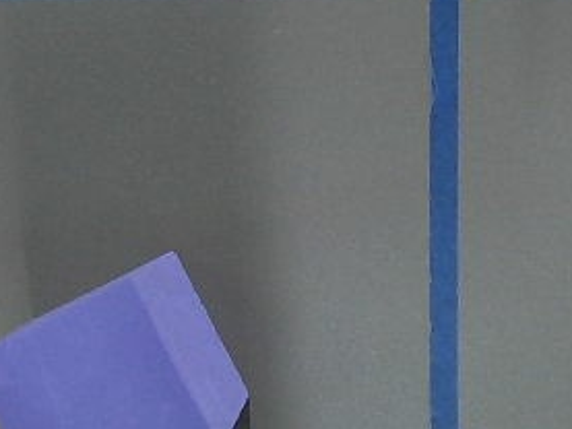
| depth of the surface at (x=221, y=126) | 34.9 cm. |
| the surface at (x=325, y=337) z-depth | 35.4 cm. |
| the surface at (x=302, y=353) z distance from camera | 35.6 cm. |
